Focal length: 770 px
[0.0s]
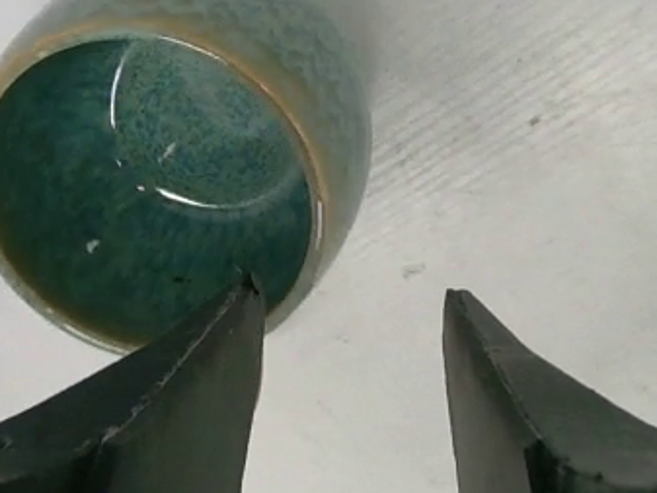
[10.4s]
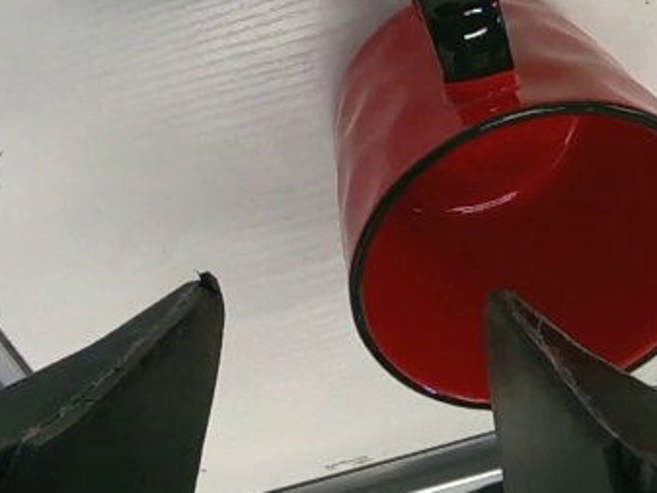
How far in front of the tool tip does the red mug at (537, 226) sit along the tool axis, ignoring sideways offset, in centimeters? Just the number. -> 7.2
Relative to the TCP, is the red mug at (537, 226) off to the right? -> yes
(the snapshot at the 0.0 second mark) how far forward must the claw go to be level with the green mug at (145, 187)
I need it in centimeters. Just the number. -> 9.4
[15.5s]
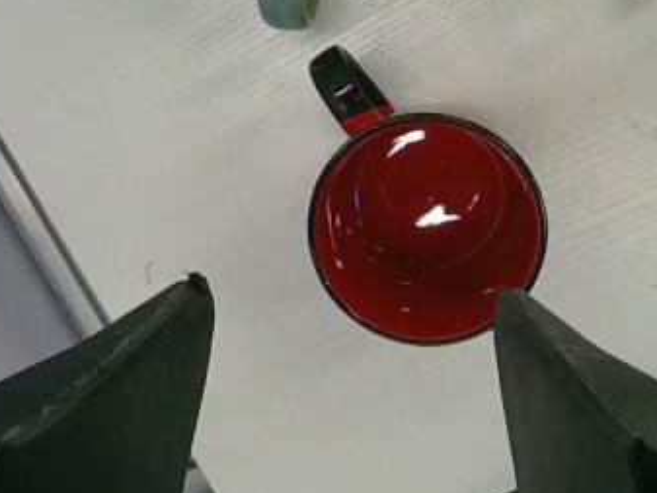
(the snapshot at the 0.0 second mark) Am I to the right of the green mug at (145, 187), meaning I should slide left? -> yes
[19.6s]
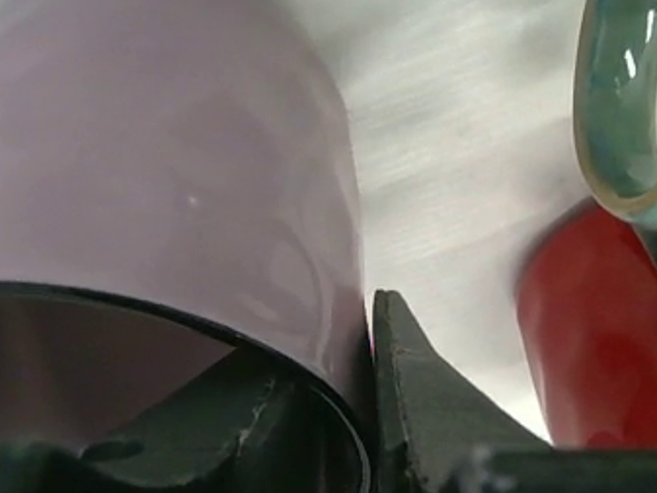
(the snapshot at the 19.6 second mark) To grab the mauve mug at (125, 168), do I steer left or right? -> left
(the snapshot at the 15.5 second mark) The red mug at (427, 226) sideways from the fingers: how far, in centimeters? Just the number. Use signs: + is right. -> 2.8
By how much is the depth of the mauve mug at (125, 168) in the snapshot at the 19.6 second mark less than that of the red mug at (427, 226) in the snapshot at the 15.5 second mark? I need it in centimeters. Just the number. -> 26.3
